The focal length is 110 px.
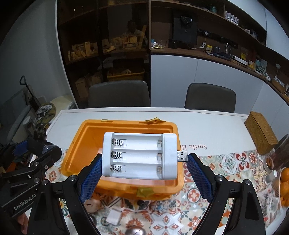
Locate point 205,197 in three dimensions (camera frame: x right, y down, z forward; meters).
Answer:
(0.048, 0.058, 0.066)

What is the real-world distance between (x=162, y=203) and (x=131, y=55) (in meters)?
1.464

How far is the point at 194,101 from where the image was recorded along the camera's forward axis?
58.0cm

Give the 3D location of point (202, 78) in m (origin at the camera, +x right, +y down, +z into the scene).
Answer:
(0.503, -0.412, 0.847)

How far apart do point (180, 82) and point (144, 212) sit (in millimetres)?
938

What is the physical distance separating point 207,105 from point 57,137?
872 mm

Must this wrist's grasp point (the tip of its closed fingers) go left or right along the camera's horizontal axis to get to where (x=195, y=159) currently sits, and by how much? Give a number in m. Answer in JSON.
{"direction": "right", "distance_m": 0.047}

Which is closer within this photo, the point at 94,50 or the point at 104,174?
the point at 104,174

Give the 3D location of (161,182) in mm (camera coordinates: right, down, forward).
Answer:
(50, 183, 318)

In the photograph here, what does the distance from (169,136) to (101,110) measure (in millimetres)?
574

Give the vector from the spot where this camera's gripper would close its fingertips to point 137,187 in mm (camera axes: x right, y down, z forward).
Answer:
(-18, 85, 62)

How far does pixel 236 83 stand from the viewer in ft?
2.757

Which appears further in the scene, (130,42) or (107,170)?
(130,42)

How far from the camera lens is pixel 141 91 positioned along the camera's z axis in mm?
615

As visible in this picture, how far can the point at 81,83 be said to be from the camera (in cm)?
100.4

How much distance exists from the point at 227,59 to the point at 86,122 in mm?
1399

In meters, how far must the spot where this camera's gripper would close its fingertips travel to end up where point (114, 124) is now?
0.217

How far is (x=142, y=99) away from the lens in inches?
24.98

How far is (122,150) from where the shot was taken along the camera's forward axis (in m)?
0.109

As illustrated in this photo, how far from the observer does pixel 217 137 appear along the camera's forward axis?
1.473 feet

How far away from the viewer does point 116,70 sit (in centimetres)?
104.5

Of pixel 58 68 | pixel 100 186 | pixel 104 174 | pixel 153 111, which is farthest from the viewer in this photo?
pixel 58 68

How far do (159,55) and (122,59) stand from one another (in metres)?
0.590

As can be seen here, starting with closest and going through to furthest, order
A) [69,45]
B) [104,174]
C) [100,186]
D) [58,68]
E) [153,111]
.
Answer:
[104,174] → [100,186] → [153,111] → [69,45] → [58,68]

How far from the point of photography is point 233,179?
297 mm

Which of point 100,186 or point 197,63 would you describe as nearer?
point 100,186

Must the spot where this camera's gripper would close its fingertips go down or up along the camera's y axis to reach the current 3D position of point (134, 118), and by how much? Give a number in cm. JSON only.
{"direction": "up", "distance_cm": 6.8}
